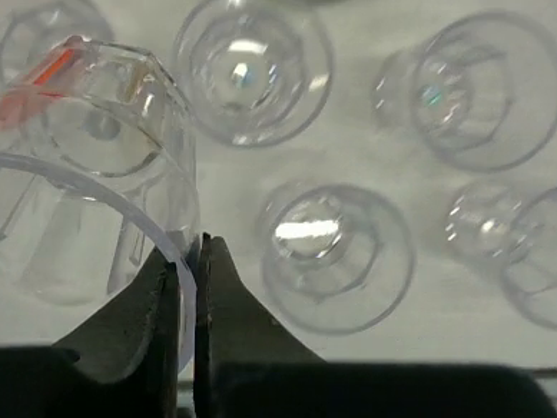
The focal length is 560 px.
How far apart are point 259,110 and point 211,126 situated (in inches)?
1.35

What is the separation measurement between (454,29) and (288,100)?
0.396 ft

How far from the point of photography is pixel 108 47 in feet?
1.149

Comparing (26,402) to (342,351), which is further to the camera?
(342,351)

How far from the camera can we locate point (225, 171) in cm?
37.7

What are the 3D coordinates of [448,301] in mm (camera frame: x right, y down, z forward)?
(120, 65, 414)

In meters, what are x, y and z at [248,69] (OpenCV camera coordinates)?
(-0.020, -0.093, 0.367)

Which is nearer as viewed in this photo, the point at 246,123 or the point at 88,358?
the point at 88,358

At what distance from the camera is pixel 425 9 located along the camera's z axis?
1.230 ft

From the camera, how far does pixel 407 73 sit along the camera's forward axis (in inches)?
15.00

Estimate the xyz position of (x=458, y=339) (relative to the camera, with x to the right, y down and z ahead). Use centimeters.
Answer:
(12.9, 9.4, 42.0)

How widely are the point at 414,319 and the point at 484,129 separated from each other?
5.59 inches

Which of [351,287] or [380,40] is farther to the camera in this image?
[351,287]

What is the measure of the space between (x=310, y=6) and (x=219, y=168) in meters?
0.122

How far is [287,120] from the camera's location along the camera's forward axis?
0.377 metres

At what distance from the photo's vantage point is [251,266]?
0.392 meters

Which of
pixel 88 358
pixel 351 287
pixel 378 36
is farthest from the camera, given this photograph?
pixel 351 287

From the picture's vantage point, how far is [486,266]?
16.27 inches

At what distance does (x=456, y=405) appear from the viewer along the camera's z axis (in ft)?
0.113

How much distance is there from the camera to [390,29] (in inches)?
14.73

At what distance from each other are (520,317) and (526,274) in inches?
1.26

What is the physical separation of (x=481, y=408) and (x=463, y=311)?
0.405m

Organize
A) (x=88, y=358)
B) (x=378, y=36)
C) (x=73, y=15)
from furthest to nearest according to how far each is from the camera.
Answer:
(x=378, y=36) → (x=73, y=15) → (x=88, y=358)
